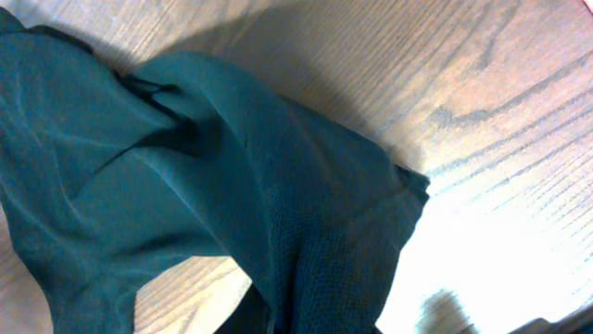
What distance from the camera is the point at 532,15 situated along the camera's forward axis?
23.3cm

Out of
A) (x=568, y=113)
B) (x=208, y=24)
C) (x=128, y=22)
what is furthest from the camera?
(x=128, y=22)

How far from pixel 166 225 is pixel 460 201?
0.299 meters

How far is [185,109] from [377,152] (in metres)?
0.199

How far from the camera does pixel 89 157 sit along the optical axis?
0.354m

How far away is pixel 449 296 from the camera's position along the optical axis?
0.869 ft

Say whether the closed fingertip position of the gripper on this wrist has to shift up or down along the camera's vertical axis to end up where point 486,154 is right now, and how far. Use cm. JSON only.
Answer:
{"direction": "up", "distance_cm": 4.4}

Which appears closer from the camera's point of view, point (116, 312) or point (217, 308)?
point (217, 308)

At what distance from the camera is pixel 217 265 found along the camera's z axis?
32.8 cm

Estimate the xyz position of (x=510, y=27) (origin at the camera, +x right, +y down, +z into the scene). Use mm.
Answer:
(173, -110, 237)

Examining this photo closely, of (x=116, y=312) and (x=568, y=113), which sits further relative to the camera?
(x=116, y=312)

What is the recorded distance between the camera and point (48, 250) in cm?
38.4

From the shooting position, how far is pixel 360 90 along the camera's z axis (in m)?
0.272

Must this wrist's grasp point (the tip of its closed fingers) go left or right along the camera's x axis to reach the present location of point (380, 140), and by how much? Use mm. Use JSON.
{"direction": "right", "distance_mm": 78}

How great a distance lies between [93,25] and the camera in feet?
1.143

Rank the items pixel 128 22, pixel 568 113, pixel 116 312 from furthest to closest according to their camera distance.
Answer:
pixel 116 312, pixel 128 22, pixel 568 113

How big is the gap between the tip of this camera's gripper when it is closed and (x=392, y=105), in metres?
0.212

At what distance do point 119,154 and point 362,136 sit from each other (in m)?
0.273

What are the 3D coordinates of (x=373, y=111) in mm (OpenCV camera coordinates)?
(72, -48, 271)

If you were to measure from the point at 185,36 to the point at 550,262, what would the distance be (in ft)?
1.297

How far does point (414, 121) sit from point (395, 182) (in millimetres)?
59

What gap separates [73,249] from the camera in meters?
0.366

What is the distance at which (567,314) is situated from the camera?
0.242m

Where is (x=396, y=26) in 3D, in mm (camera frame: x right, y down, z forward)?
(89, -121, 260)

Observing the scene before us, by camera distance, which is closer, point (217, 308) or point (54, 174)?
point (217, 308)

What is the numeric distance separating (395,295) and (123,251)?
0.304 m

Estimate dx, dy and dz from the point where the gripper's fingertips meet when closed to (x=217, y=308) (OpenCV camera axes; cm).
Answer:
(-8.5, 12.3, 23.7)
